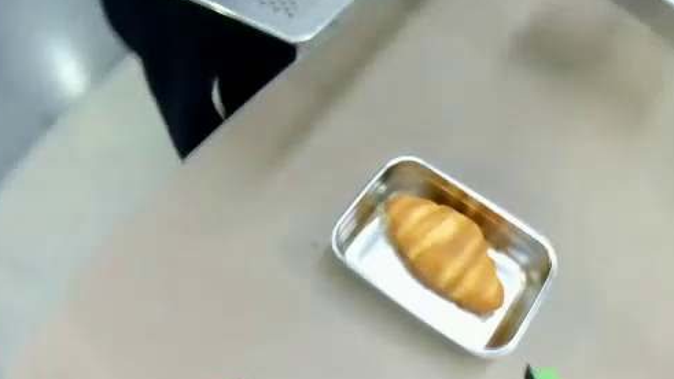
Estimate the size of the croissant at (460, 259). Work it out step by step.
Actual size ≈ 12.5 cm
Edge pixels: (387, 216), (502, 284)
Size in pixels = √((502 − 387)² + (284 − 216)²) = 134 px
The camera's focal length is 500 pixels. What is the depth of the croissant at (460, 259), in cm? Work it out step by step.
Depth = focal length × actual size ÷ size in pixels = 500 × 12.5 ÷ 134 = 46.6 cm
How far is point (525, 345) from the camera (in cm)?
45.8
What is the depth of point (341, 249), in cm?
44.7
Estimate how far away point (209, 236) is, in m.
0.469
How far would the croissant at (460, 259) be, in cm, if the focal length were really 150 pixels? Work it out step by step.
Depth = focal length × actual size ÷ size in pixels = 150 × 12.5 ÷ 134 = 14.0 cm
